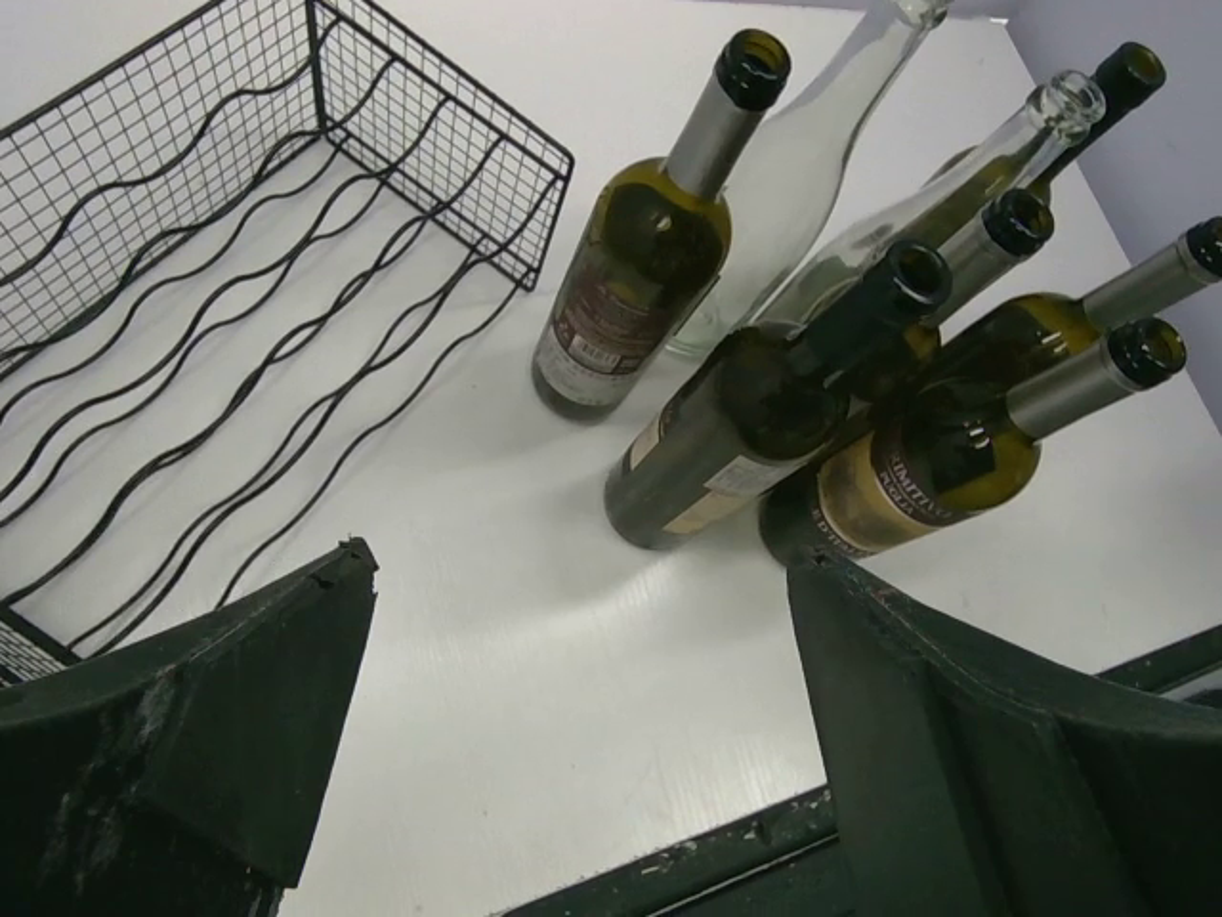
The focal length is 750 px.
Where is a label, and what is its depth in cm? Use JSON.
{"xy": [871, 507], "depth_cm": 43.3}
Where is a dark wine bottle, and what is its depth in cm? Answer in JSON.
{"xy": [1033, 333], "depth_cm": 41.7}
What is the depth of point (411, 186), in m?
0.570
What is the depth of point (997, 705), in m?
0.071
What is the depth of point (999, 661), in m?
0.085
